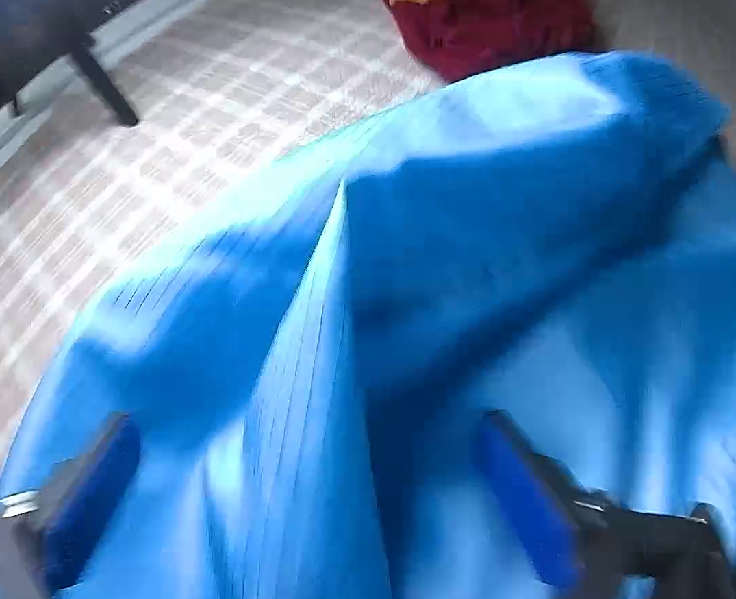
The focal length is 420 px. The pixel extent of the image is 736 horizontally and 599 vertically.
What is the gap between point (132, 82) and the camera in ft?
0.972

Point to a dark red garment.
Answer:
(487,7)

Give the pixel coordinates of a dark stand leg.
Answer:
(103, 81)

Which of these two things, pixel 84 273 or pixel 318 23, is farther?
pixel 318 23

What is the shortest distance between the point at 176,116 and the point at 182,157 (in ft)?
0.159

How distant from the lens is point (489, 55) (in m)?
0.272

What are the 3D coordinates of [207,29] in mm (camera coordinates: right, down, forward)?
(-146, -261, 324)

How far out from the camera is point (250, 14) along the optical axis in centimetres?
33.2

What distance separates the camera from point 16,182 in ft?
0.842

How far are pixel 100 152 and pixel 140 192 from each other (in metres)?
0.070

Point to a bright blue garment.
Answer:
(383, 308)

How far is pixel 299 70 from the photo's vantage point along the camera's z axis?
29.1cm

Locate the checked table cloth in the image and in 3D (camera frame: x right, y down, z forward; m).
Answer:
[151, 136], at (-0.158, -0.122, 0.267)

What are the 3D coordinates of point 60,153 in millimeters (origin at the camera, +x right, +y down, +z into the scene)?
(-251, -122, 266)

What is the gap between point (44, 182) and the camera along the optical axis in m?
0.255

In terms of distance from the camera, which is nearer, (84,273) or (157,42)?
(84,273)

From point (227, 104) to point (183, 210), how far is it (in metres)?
0.098

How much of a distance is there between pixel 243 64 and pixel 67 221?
18.8 centimetres

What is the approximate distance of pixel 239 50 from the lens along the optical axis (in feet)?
1.002

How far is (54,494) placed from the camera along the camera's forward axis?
5.6 centimetres

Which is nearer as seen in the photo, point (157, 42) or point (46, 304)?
point (46, 304)
